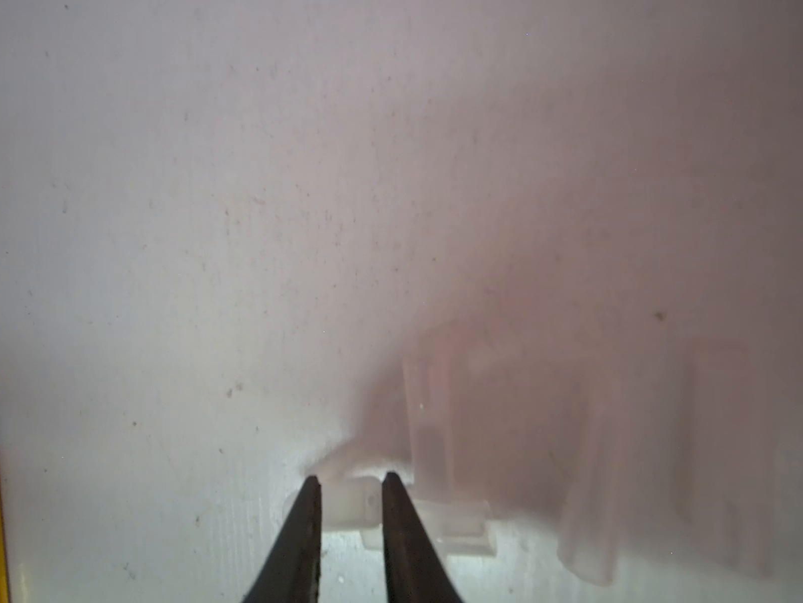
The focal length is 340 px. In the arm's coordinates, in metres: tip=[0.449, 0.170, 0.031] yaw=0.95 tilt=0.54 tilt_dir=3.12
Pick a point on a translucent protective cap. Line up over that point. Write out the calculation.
Translucent protective cap: pixel (351, 503)
Going straight down, the gripper lands at: (375, 460)
Offset right in the picture ≈ -0.009 m
Offset up in the picture ≈ -0.016 m
Picture right, in the arm's axes = (cos(yaw), sin(yaw)) = (cos(0.95), sin(0.95)) = (0.582, 0.813)
Picture up, in the arm's axes = (-sin(yaw), cos(yaw)) = (-0.813, 0.582)
Move = offset right · picture right + offset up · picture up = -0.009 · (0.582, 0.813) + (-0.016) · (-0.813, 0.582) = (0.008, -0.017) m
Target = tip + move = (0.449, 0.170) + (0.008, -0.017) = (0.457, 0.153) m
Distance to move = √(0.008² + (-0.017)²) = 0.019 m
Lined up before the move (within 0.02 m)? 0.019 < 0.02, so yes
